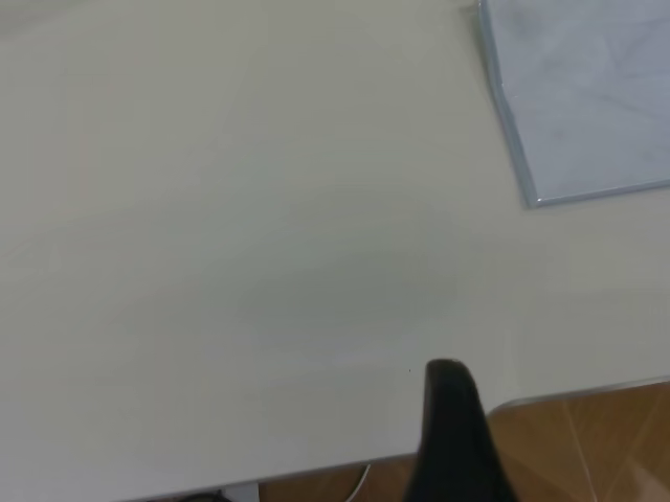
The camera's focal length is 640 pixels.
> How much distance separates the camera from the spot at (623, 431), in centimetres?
136.7
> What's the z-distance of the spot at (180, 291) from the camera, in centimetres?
50.4
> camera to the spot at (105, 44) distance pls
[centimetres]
61.5
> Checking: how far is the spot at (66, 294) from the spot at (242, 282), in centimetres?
13.7
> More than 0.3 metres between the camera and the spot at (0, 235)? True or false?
true
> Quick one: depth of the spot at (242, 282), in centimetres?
50.6
